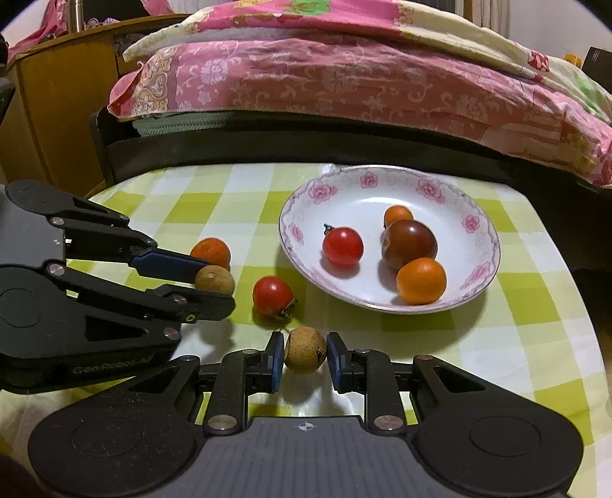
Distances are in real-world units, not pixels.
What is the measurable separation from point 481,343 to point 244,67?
1.259 ft

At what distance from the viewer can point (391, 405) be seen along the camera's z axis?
0.063 metres

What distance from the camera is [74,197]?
0.118 m

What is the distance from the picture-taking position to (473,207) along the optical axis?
0.738 ft

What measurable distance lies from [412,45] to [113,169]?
1.627 feet

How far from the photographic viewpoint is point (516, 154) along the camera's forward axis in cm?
27.2

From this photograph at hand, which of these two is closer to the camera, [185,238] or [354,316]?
[354,316]

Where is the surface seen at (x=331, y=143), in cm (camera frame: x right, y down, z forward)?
(2.9, -15.4, 31.8)

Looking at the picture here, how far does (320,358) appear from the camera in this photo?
0.446ft

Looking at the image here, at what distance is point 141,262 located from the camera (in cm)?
14.0

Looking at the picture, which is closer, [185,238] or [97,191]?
[185,238]

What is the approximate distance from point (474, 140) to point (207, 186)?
335 mm

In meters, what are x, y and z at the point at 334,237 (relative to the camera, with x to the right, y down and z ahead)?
(0.020, -0.025, 0.209)

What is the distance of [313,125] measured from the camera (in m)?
0.321

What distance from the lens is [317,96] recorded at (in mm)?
291

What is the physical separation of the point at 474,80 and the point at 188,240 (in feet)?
1.227

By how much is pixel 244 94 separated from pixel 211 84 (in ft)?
0.168

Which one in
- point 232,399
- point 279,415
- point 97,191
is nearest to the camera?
point 232,399

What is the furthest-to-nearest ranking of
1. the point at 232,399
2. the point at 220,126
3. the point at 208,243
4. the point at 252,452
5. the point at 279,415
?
the point at 220,126 > the point at 208,243 > the point at 279,415 > the point at 232,399 > the point at 252,452

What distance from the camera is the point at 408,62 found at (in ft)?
0.814

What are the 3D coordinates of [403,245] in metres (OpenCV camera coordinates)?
(0.067, -0.018, 0.190)

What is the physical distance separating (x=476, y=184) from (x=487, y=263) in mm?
167

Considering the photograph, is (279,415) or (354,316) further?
(354,316)
